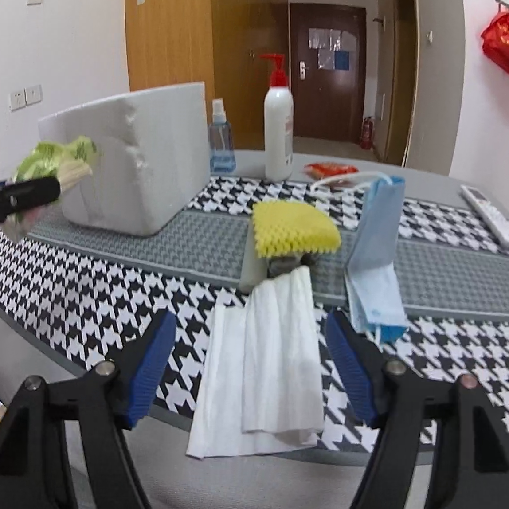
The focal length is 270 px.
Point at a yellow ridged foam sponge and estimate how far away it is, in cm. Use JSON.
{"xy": [294, 229], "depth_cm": 19.9}
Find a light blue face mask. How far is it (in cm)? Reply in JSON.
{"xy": [378, 260], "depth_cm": 23.0}
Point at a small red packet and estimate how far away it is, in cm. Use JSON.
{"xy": [331, 170], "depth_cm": 40.3}
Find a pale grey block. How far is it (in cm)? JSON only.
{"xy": [254, 265], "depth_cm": 24.3}
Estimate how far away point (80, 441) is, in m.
0.113
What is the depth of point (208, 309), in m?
0.214
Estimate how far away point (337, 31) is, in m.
2.659
